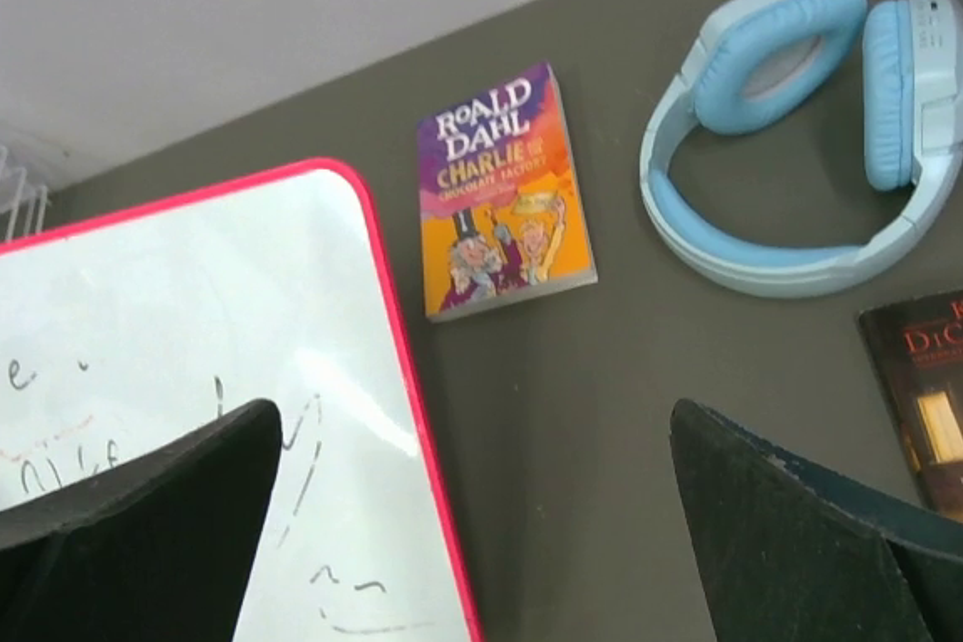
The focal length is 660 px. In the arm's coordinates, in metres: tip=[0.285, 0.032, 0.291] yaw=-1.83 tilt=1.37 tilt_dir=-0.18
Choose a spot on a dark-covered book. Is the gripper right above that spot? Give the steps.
Dark-covered book: pixel (950, 349)
Spot straight below the gripper: (646, 567)
Offset right in the image ≈ 0.178 m
Offset up in the image ≈ 0.101 m
Image right, in the arm's axes = (cos(yaw), sin(yaw)) = (cos(-1.83), sin(-1.83)) = (-0.256, -0.967)
Image up, in the arm's axes = (-sin(yaw), cos(yaw)) = (0.967, -0.256)
Move = offset right * image right + offset up * image up = 0.178 * (-0.256, -0.967) + 0.101 * (0.967, -0.256) = (0.052, -0.198) m
Goal = tip + move = (0.285, 0.032) + (0.052, -0.198) = (0.337, -0.166) m
Length of the move = sqrt(0.052^2 + (-0.198)^2) = 0.205 m
Lined up (within 0.02 m)? 0.205 >= 0.02, so no
